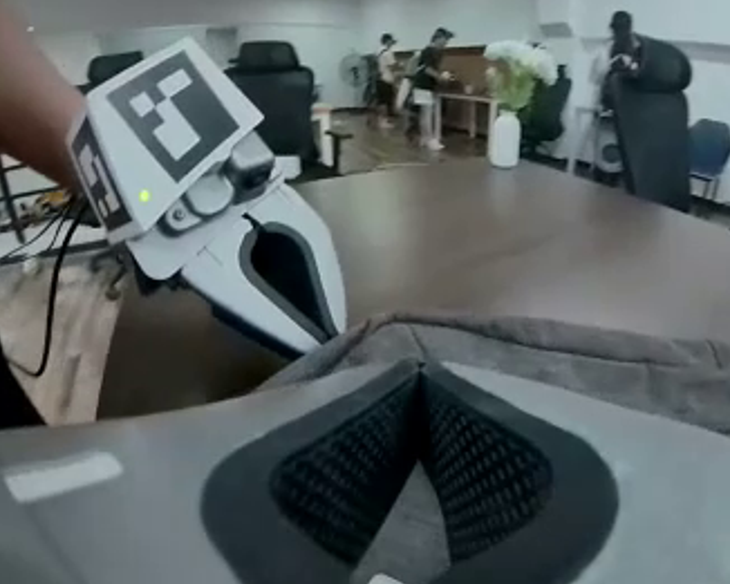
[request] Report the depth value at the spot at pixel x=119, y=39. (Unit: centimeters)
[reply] ~387.4 cm
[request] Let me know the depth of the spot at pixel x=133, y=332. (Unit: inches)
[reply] ~11.5 in
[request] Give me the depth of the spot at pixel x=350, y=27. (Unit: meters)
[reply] ~4.884 m
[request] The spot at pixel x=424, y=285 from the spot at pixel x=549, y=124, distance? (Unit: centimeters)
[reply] ~357.3 cm
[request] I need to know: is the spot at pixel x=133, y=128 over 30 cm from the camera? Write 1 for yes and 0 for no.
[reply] 0
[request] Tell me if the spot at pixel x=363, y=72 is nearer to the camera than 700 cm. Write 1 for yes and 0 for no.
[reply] 1
